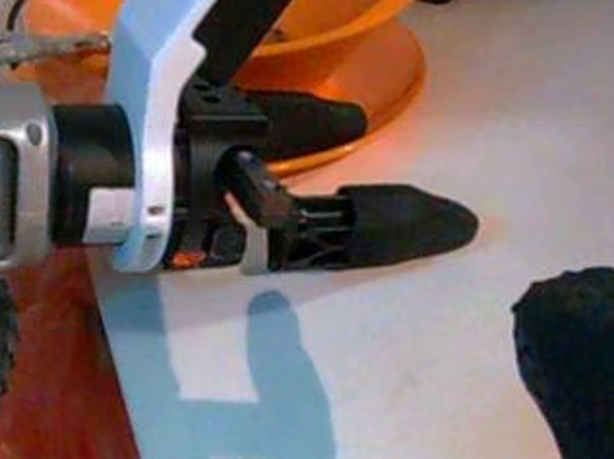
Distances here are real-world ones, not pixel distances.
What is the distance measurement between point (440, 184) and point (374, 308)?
0.253ft

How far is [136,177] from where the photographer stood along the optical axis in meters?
0.23

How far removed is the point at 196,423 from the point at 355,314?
64 mm

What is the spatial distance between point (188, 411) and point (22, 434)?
0.608ft

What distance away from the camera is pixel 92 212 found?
0.23 m

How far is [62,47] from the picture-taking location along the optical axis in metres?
0.29

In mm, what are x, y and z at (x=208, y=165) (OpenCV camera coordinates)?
(-30, -19, 234)

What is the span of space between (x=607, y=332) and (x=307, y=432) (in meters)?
0.15

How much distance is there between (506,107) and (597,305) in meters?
0.29

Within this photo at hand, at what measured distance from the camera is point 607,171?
310 mm

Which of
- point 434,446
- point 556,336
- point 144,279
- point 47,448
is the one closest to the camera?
point 556,336

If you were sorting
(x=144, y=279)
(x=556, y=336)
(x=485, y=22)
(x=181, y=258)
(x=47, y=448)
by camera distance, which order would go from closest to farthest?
1. (x=556, y=336)
2. (x=181, y=258)
3. (x=144, y=279)
4. (x=47, y=448)
5. (x=485, y=22)

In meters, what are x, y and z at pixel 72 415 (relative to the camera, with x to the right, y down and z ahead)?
(-0.118, 0.094, 0.378)

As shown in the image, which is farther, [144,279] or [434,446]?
[144,279]

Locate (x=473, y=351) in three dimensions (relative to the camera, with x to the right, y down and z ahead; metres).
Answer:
(0.049, 0.037, 0.238)

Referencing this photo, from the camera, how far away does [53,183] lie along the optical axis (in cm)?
21.8

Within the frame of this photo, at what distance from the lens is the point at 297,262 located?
24.0cm

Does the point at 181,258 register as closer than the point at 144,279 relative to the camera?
Yes

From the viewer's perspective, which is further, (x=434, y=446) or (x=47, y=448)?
(x=47, y=448)

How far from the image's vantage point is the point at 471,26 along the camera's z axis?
17.75 inches

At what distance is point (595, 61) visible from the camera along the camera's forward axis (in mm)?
396

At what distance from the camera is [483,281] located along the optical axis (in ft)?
0.86

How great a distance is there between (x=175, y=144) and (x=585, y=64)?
0.807 ft
